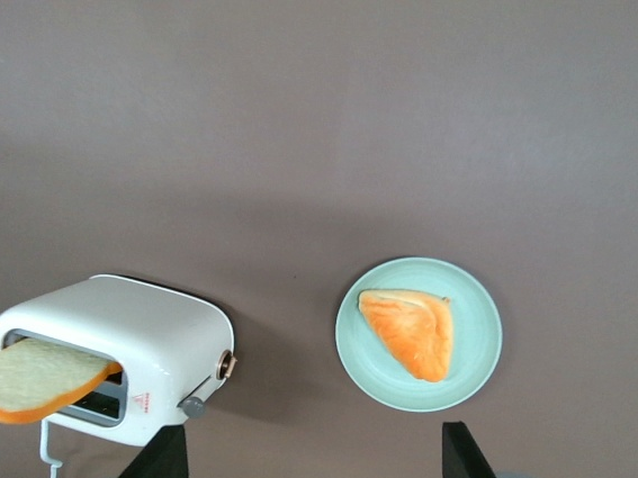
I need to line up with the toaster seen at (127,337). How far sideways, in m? 0.217 m left
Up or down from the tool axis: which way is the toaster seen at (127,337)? down
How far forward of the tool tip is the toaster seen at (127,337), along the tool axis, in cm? 28.6 cm
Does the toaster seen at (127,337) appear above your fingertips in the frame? yes
